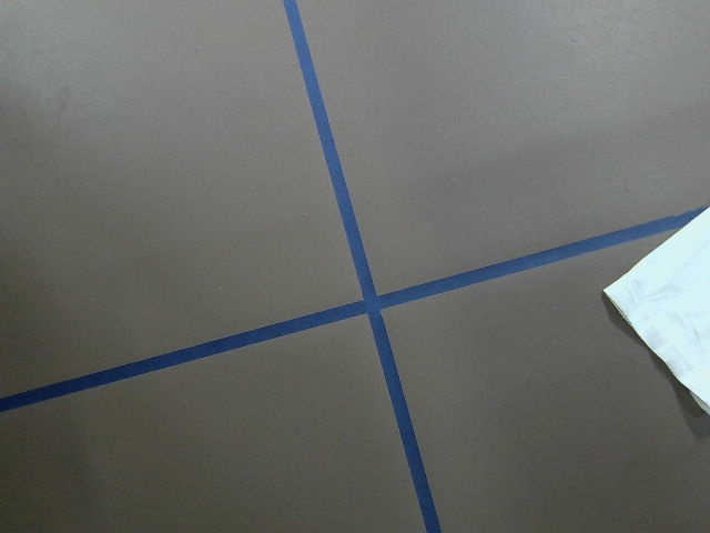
Q: How far is point [235, 380] from me, looking through this camera? I need it in centimeters. Leave out the unit.
A: 37.7
Q: Distance, point [235, 380] to point [689, 235]? I need it in centimeters. Leave out the unit.
A: 34.8
Q: Tell me how far it is between point [222, 499] and point [272, 68]. I need it in centimeters. Leave out the unit.
A: 32.6
Q: Does point [89, 484] fall at a range of less than 67 centimeters from the camera?
A: Yes
Q: What's the camera depth reading for point [272, 68]? I need it in centimeters. Leave out the unit.
A: 40.9
Q: What's the as-the-crow-flies distance from point [193, 489] to point [89, 484]? I need it in centimeters. Leave out the unit.
A: 7.7
